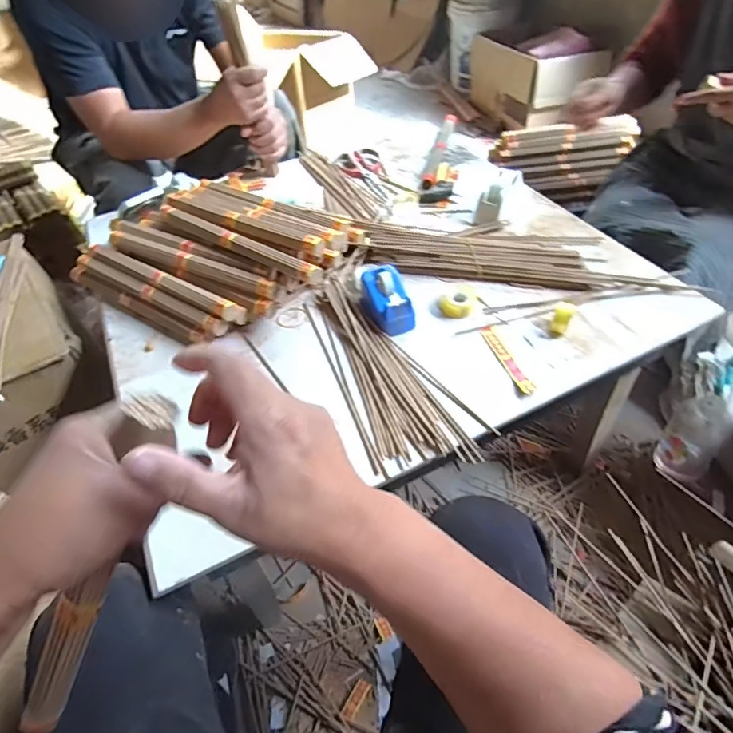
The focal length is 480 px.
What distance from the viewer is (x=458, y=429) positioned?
563mm

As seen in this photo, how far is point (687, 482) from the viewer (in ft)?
3.111

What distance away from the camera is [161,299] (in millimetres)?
699

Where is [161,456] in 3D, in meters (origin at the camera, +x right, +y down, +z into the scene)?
(-0.088, 0.039, 0.206)

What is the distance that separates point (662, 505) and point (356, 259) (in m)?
0.732

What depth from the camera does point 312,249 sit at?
2.187 ft

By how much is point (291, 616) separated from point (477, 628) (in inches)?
27.48

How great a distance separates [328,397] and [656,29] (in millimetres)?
969

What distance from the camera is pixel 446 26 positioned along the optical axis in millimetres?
2203

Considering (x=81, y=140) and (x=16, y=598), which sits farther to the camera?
(x=81, y=140)

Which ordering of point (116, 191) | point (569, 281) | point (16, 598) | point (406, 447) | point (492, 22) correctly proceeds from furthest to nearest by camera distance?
point (492, 22), point (116, 191), point (569, 281), point (406, 447), point (16, 598)

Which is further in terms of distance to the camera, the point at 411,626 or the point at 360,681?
the point at 360,681

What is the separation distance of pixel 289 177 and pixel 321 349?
1.665ft

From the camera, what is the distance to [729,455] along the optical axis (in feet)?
2.883

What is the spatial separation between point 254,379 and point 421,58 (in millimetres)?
2607

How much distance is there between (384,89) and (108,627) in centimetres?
247.6

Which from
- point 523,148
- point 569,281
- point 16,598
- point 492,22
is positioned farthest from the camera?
point 492,22

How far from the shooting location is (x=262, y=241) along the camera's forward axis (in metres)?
0.716

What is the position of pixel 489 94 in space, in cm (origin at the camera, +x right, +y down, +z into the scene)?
(52.0, -115.3, 202.9)

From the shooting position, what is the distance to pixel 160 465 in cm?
20.4

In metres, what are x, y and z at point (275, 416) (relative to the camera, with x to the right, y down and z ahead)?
(-0.044, 0.024, 0.230)

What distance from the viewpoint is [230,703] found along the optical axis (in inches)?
29.04

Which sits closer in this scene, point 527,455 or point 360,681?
point 360,681
